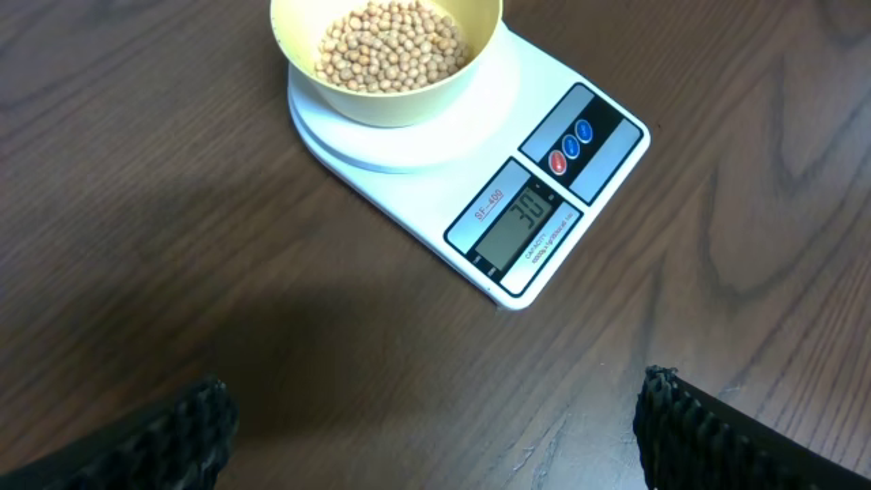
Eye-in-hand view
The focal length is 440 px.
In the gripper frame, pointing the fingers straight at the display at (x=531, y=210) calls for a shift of 5.4 cm right and 2.2 cm down.
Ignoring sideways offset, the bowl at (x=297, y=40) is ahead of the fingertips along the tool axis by 19.4 cm.
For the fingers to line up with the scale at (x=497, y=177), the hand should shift 3.5 cm right.
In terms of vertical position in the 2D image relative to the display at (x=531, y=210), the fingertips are further down.
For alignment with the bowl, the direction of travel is left.
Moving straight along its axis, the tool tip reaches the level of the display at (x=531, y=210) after 16.9 cm.
